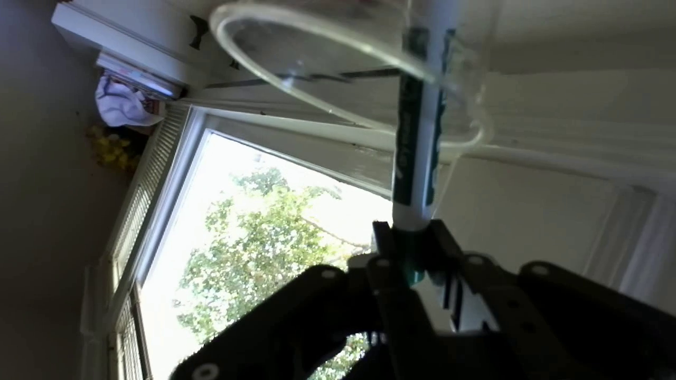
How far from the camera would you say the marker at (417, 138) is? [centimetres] Depth: 13.2 centimetres.
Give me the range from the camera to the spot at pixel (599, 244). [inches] The depth is 9.1 inches.
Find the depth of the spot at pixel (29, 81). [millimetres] Looks like 1669 millimetres.
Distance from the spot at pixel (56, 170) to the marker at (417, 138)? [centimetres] Around 211.0 centimetres.
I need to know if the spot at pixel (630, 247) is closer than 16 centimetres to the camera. no
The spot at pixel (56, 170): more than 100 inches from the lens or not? no
